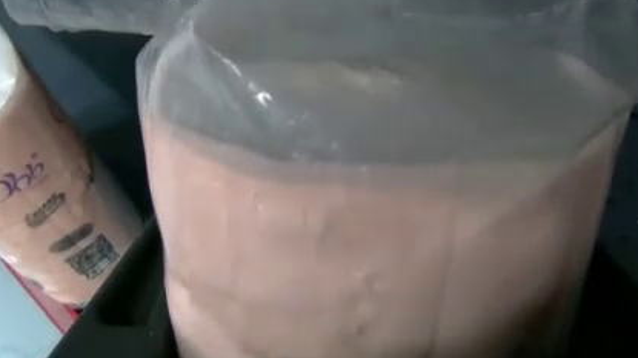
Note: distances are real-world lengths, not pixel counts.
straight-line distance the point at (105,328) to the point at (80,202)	214 mm
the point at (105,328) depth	82 mm
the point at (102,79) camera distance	485 mm
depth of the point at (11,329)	1216 mm
